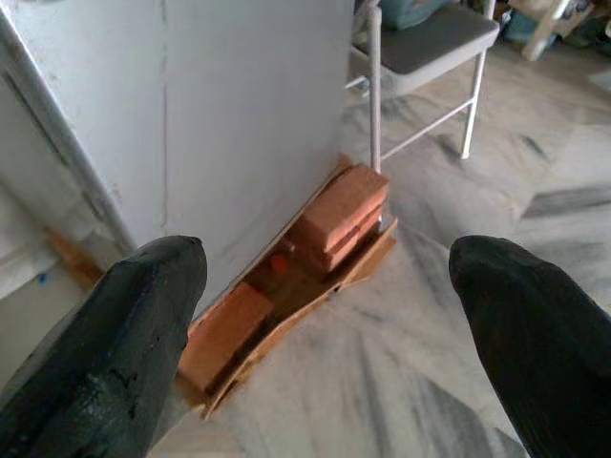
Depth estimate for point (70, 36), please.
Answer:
approx. 25.1 cm
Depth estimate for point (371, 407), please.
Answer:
approx. 72.5 cm
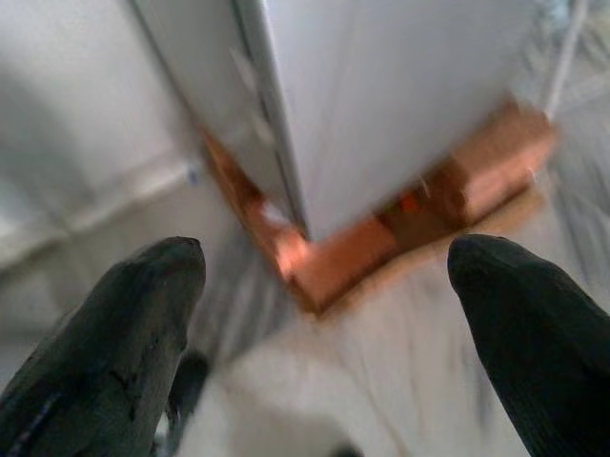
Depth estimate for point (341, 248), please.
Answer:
approx. 73.7 cm
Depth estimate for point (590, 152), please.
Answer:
approx. 86.5 cm
